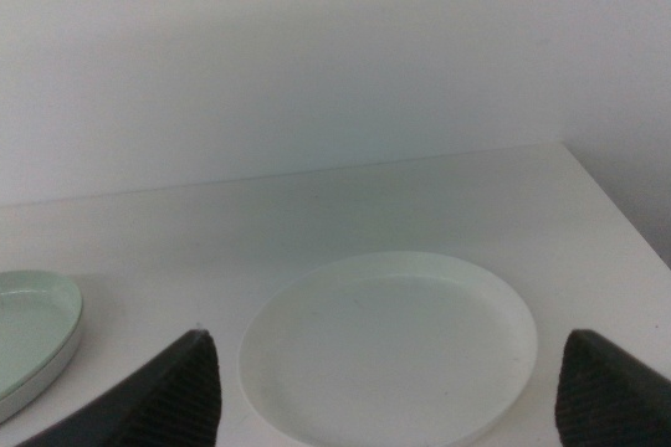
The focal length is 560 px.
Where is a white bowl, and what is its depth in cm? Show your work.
Pixel: (392, 342)
Endpoints: (241, 348), (537, 348)
Size in the image = 537 - 241 = 296 px
Real size ≈ 18.2 cm
Depth = focal length × real size / size in the image = 560 × 18.2 / 296 = 34.4 cm
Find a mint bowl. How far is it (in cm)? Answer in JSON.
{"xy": [13, 337], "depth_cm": 42.8}
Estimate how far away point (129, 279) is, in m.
0.488
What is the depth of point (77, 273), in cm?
50.9
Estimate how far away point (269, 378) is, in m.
0.350
